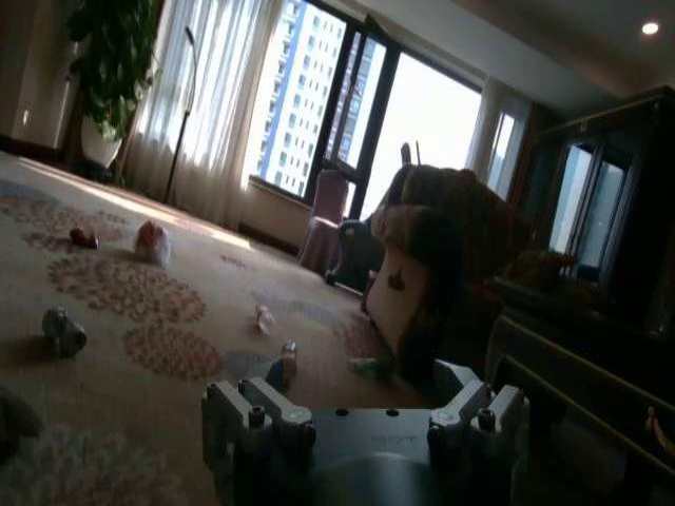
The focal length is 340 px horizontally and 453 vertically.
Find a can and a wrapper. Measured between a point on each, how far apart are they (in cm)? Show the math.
Can: at (63, 332), depth ≈ 85.5 cm
Wrapper: at (152, 240), depth ≈ 173.3 cm
Difference across the image ≈ 33.2 cm
Depth difference = 173.3 - 85.5 = 87.8 cm
Distance = √(difference across the image² + depth difference²) = √(33.2² + 87.8²) = 93.9 cm
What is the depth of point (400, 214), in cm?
187.9
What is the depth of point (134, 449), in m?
0.679
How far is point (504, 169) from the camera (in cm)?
437.5
